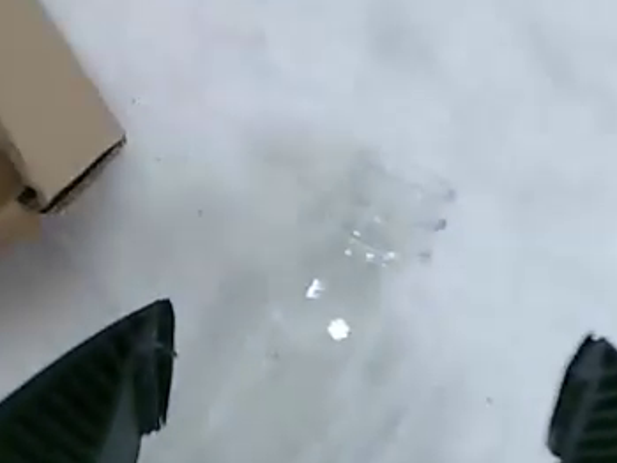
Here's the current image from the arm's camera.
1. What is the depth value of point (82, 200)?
15.8 centimetres
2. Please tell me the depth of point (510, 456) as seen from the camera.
17.7 centimetres
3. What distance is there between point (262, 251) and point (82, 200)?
3.8 centimetres
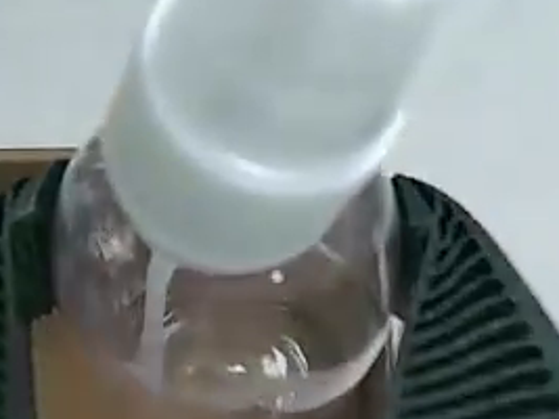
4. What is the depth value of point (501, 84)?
31.4 centimetres
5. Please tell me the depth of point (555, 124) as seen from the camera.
30.3 centimetres
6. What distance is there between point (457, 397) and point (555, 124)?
22.3 centimetres
